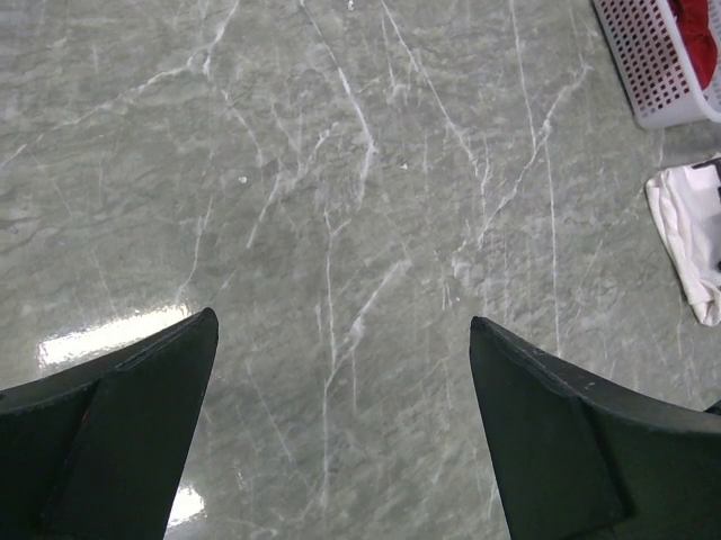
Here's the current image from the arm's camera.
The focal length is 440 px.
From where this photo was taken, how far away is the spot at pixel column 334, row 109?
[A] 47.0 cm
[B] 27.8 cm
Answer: A
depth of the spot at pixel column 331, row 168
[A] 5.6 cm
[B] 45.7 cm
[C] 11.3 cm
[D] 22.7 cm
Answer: B
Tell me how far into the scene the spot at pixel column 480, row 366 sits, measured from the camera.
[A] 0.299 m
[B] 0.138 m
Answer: B
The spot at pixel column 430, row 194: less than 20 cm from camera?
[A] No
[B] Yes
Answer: A
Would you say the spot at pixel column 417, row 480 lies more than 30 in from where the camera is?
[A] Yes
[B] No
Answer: B
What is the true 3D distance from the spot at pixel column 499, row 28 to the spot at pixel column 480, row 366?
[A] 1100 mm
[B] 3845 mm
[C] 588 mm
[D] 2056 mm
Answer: C
